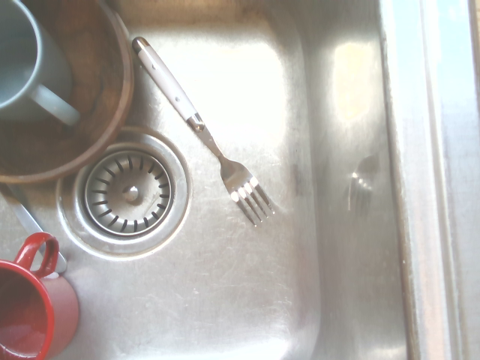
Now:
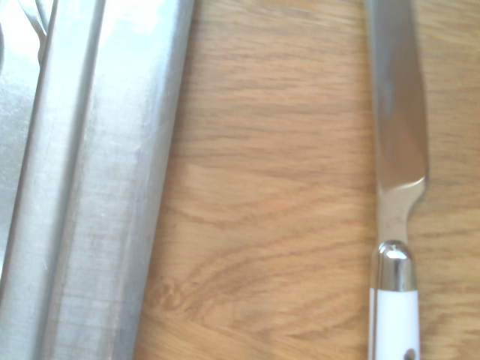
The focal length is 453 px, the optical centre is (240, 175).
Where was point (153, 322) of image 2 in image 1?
out of view
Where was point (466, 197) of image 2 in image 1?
out of view
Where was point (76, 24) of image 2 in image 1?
[426, 203]
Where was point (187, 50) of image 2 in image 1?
out of view
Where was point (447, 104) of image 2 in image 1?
out of view
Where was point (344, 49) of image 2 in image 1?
out of view
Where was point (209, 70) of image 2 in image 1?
out of view
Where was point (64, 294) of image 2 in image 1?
out of view
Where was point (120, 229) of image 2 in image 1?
out of view
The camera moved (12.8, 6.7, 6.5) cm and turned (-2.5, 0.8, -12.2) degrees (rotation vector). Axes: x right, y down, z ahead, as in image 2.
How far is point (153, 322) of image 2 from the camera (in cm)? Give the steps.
Match in image 1: out of view, so can't triangulate
Estimated depth ~ 15.1 cm
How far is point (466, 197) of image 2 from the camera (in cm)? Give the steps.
Match in image 1: out of view, so can't triangulate
Estimated depth ~ 15.2 cm
